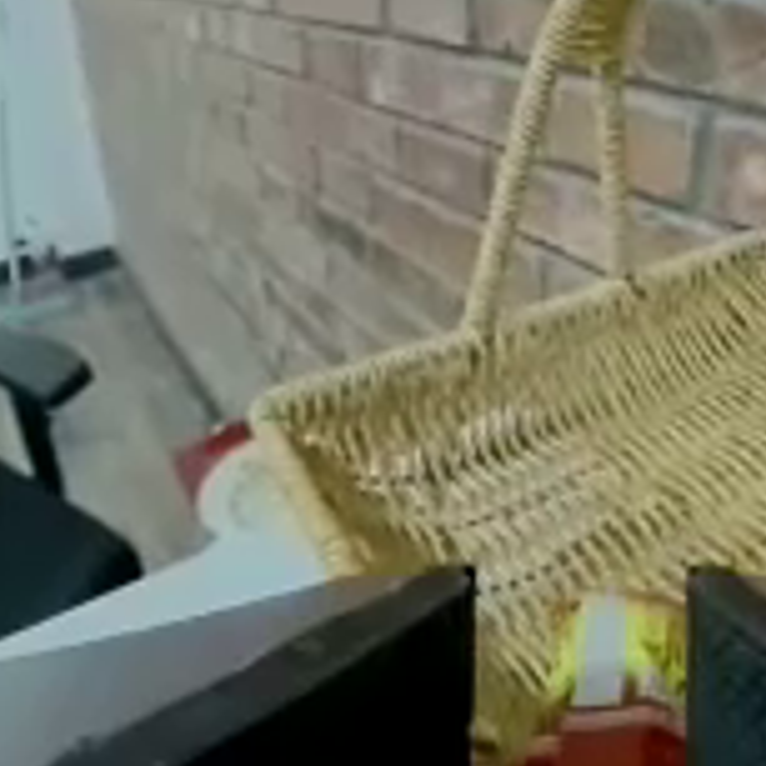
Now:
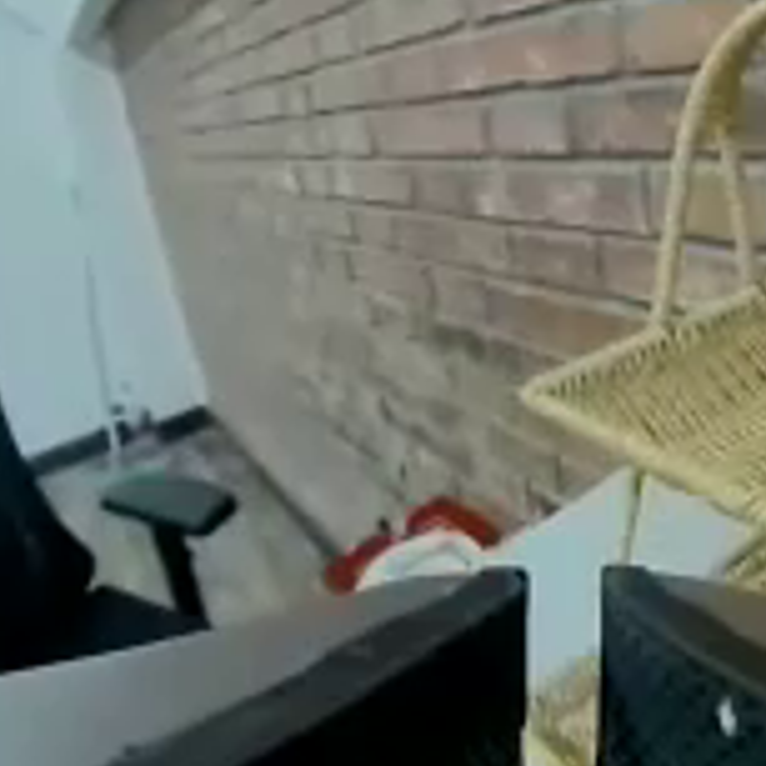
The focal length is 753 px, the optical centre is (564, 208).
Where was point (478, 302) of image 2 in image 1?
[362, 197]
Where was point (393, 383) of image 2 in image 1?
[277, 263]
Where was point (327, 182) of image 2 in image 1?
[228, 35]
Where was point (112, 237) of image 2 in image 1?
[33, 62]
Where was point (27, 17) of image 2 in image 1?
out of view
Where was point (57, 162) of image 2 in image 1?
out of view
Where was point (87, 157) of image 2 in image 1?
out of view
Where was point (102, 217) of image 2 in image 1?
[24, 40]
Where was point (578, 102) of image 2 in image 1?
out of view
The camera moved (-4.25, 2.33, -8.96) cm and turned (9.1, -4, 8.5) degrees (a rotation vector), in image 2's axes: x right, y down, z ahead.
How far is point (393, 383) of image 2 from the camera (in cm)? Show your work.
In image 1: (277, 263)
Lens distortion: too large to triangulate
Estimated depth ≈ 102.5 cm
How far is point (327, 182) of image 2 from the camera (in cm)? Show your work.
In image 1: (228, 35)
Lens distortion: too large to triangulate
Estimated depth ≈ 101.5 cm
